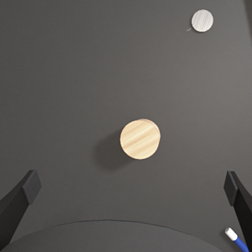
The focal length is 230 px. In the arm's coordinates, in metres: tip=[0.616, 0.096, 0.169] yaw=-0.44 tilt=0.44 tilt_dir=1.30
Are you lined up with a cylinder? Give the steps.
Cylinder: at (140, 138)
Going straight down, the gripper lands at: (146, 150)
Error right in the image ≈ -0.005 m
Error up in the image ≈ 0.011 m
Image right, in the arm's axes = (cos(yaw), sin(yaw)) = (cos(-0.44), sin(-0.44)) = (0.905, -0.426)
Image up, in the arm's axes = (-sin(yaw), cos(yaw)) = (0.426, 0.905)
Move = error right × image right + error up × image up = -0.005 × (0.905, -0.426) + 0.011 × (0.426, 0.905) = (0.000, 0.012) m
Goal = tip + move = (0.616, 0.096) + (0.000, 0.012) = (0.616, 0.108) m
Length of the move = √(0.000² + 0.012²) = 0.012 m
Lined up (within 0.02 m)? 0.012 < 0.02, so yes
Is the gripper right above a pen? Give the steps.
Pen: at (238, 242)
Going straight down, the gripper lands at: (146, 150)
Error right in the image ≈ 0.096 m
Error up in the image ≈ -0.102 m
Image right, in the arm's axes = (cos(yaw), sin(yaw)) = (cos(-0.44), sin(-0.44)) = (0.905, -0.426)
Image up, in the arm's axes = (-sin(yaw), cos(yaw)) = (0.426, 0.905)
Move = error right × image right + error up × image up = 0.096 × (0.905, -0.426) + (-0.102) × (0.426, 0.905) = (0.043, -0.133) m
Goal = tip + move = (0.616, 0.096) + (0.043, -0.133) = (0.659, -0.037) m
Length of the move = √(0.043² + (-0.133)²) = 0.140 m
Lined up (within 0.02 m)? 0.140 ≥ 0.02, so no
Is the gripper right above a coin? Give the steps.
Coin: at (202, 21)
Going straight down, the gripper lands at: (146, 150)
Error right in the image ≈ 0.053 m
Error up in the image ≈ 0.125 m
Image right, in the arm's axes = (cos(yaw), sin(yaw)) = (cos(-0.44), sin(-0.44)) = (0.905, -0.426)
Image up, in the arm's axes = (-sin(yaw), cos(yaw)) = (0.426, 0.905)
Move = error right × image right + error up × image up = 0.053 × (0.905, -0.426) + 0.125 × (0.426, 0.905) = (0.101, 0.091) m
Goal = tip + move = (0.616, 0.096) + (0.101, 0.091) = (0.717, 0.187) m
Length of the move = √(0.101² + 0.091²) = 0.136 m
Lined up (within 0.02 m)? 0.136 ≥ 0.02, so no
